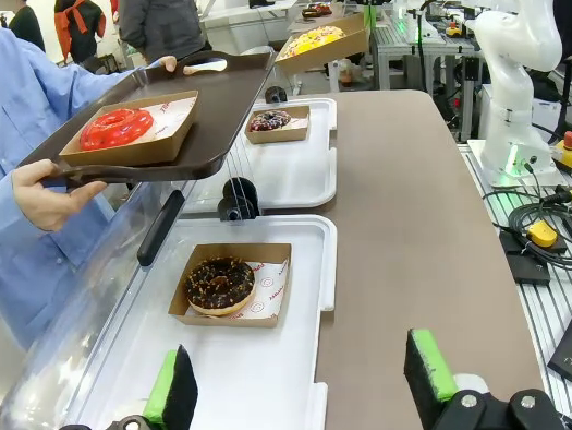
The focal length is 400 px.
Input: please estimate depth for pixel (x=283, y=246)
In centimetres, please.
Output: 54.3
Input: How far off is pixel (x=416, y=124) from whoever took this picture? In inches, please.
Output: 34.0
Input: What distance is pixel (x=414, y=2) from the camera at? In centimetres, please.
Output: 206.0
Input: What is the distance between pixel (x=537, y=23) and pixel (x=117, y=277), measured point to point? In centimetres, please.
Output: 84.9
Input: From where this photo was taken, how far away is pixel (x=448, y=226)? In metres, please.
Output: 0.582
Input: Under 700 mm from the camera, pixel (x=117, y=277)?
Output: yes
